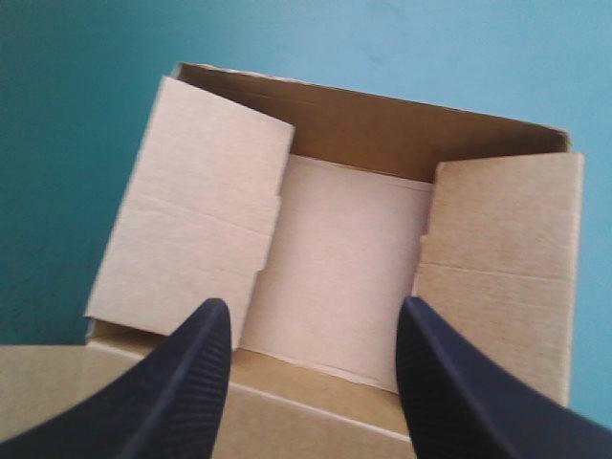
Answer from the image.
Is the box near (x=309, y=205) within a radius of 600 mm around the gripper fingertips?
yes
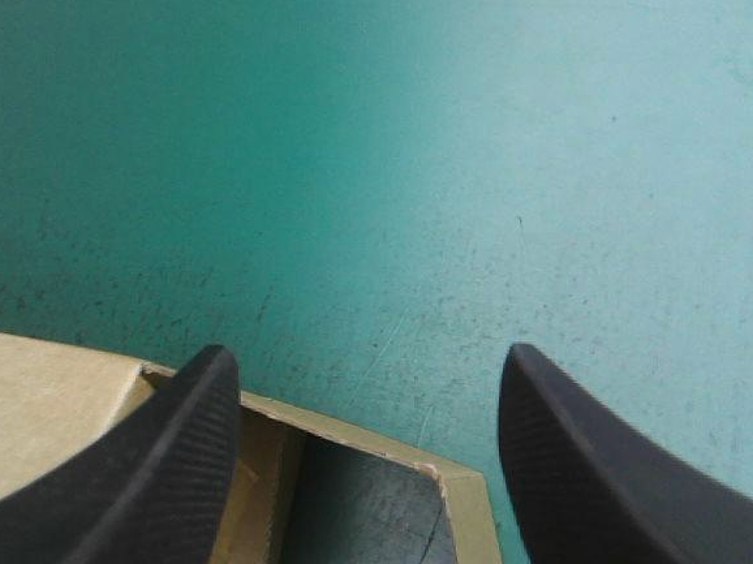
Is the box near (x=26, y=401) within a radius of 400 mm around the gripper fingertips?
yes
